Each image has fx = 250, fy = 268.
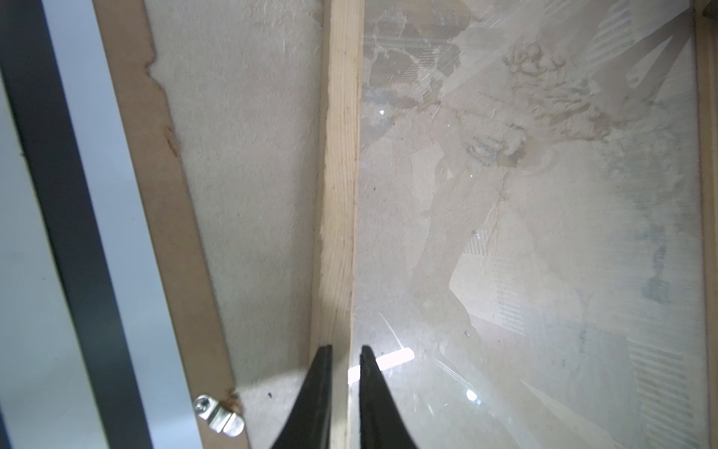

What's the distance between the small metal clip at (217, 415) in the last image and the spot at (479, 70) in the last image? Roughly 8.6 inches
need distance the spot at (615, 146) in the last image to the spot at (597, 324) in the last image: Roughly 4.7 inches
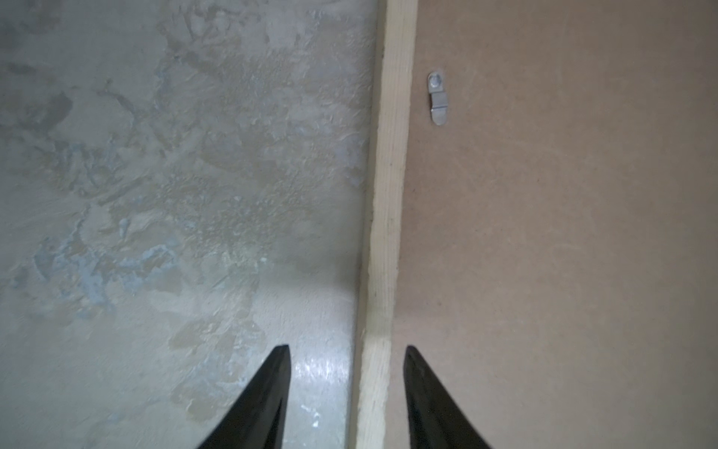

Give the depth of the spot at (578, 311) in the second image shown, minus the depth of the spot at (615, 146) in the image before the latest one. -1.5 inches
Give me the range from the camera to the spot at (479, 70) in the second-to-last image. Roughly 6.0 inches
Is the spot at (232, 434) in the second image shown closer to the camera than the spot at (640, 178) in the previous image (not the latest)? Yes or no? Yes
